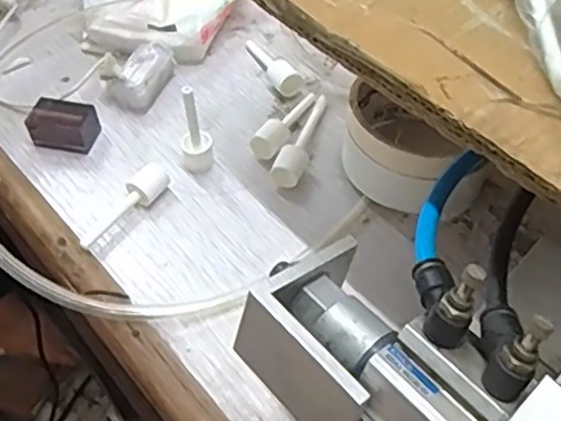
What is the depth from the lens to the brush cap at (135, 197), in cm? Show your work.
Edges: (85, 247), (164, 168)
Real size parallel to the image plane: about 6.6 cm
Apparent size = sqrt((164 - 85)^2 + (247 - 168)^2) = 112 px
Focal length: about 680 px
Depth = focal length * real size / apparent size = 680 * 6.6 / 112 = 40.1 cm
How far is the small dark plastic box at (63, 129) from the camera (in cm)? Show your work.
Edges: (24, 120), (100, 132)
Real size parallel to the image plane: about 5.0 cm
Apparent size = sqrt((100 - 24)^2 + (132 - 120)^2) = 77 px
Depth = focal length * real size / apparent size = 680 * 5.0 / 77 = 44.2 cm
